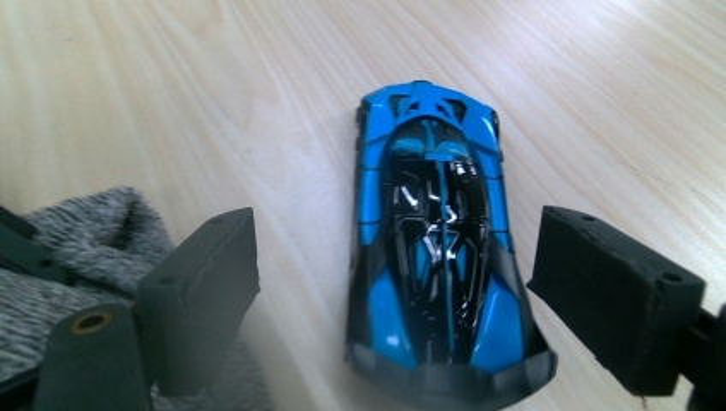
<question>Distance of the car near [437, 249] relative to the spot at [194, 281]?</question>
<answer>around 0.090 m</answer>
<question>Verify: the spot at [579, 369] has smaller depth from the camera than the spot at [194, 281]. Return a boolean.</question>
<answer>false</answer>
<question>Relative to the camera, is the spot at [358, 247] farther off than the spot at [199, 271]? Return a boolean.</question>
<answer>true</answer>
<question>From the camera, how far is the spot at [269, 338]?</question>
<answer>around 0.147 m</answer>
